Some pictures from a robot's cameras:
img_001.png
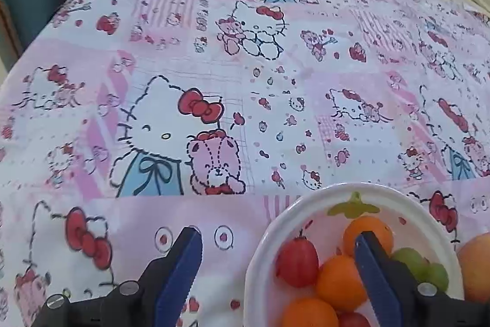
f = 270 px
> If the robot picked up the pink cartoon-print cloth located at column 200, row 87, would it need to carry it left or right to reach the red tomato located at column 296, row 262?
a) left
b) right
b
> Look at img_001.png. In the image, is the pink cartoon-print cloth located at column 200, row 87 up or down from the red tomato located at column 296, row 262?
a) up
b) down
a
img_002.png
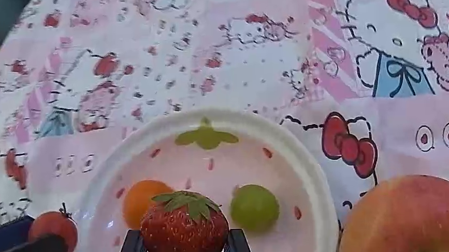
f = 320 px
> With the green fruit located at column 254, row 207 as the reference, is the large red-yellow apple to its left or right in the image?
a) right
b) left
a
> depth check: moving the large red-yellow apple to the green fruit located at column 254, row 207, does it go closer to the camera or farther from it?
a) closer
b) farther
b
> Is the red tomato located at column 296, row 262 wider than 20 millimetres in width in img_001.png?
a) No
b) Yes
b
